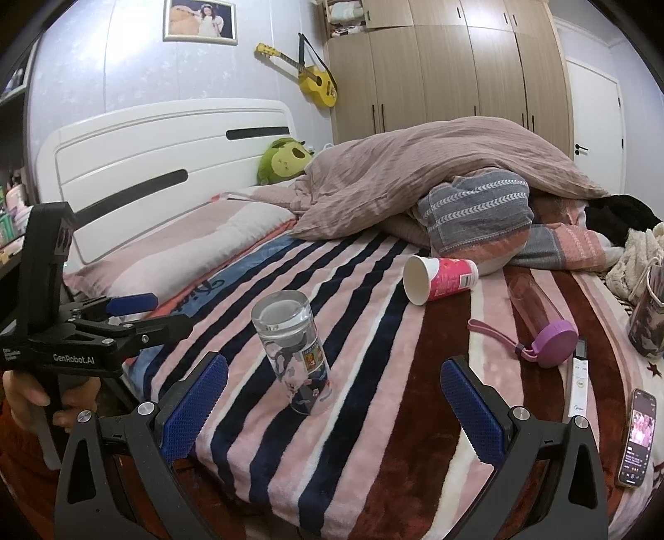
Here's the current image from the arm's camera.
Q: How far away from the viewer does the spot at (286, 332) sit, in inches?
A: Roughly 8.8 in
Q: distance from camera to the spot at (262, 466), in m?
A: Roughly 0.226 m
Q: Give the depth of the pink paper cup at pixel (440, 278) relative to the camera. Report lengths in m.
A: Roughly 0.378 m
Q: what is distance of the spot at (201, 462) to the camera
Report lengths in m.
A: Roughly 0.245 m
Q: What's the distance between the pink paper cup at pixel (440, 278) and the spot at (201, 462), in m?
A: Roughly 0.444 m
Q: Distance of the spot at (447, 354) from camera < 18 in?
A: Yep
